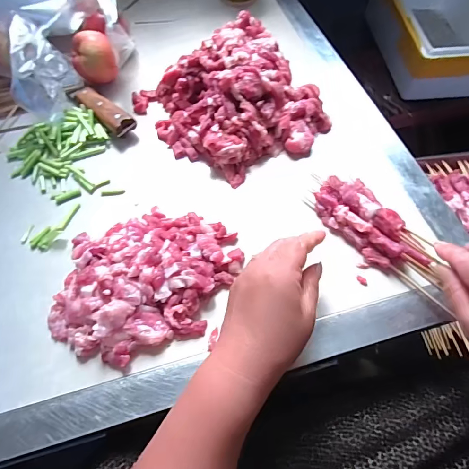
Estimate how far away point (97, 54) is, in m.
0.49
